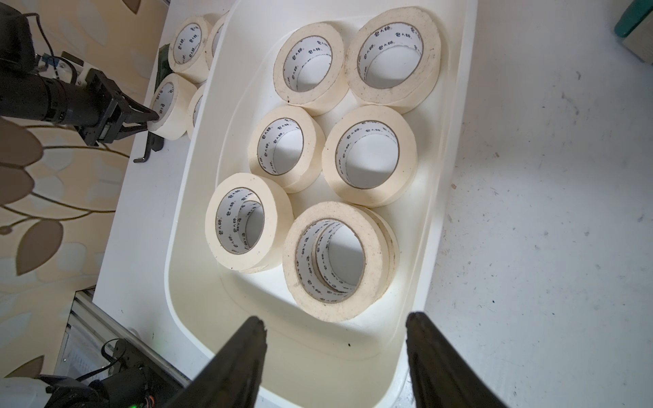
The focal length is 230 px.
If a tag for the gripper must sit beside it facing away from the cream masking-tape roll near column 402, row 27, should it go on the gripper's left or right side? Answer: left
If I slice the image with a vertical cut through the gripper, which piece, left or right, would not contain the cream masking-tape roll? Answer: left
